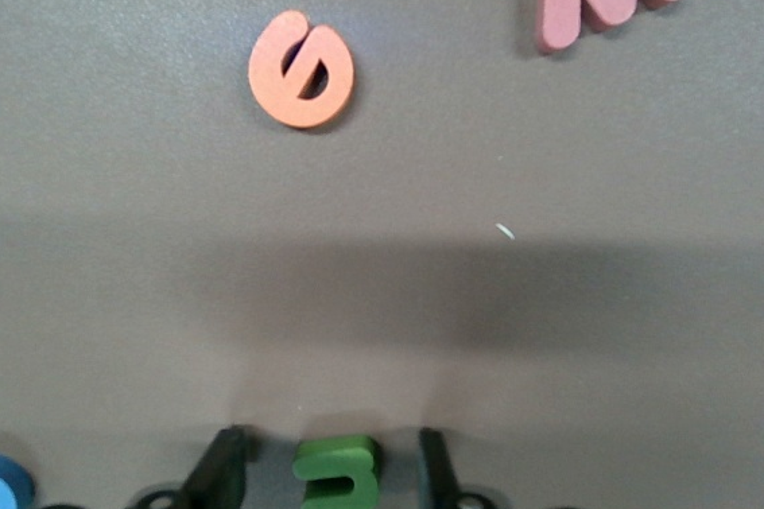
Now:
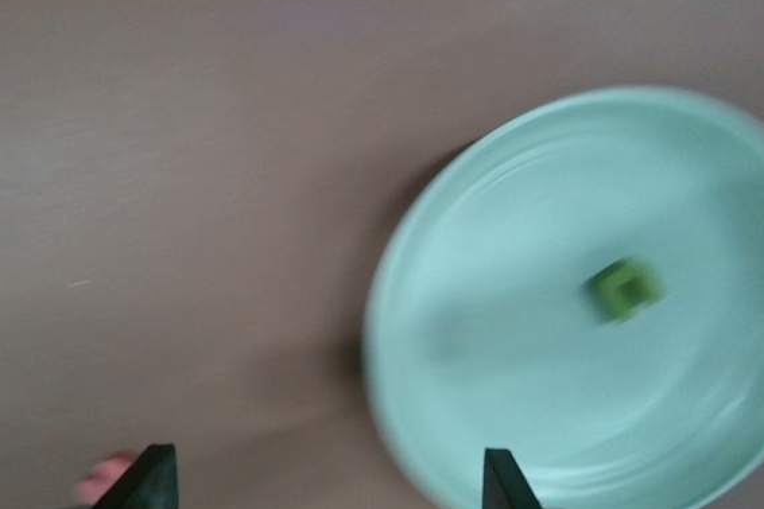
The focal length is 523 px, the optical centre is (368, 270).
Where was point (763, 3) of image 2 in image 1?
out of view
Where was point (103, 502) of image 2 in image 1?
on the gripper
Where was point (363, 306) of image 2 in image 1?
out of view
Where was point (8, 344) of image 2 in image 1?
out of view
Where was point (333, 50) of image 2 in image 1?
out of view
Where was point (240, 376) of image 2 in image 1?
out of view
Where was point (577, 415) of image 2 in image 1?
out of view
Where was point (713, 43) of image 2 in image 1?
out of view
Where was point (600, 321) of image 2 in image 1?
out of view
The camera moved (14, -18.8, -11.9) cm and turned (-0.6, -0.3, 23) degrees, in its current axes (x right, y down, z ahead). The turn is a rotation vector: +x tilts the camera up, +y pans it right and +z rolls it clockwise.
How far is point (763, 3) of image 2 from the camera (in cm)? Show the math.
Same point in image 1: out of view, so can't triangulate
Depth by eye ~ 21.8 cm
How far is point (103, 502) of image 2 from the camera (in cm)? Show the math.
Same point in image 1: it moves with the camera, so can't triangulate
Depth by eye ~ 11.7 cm
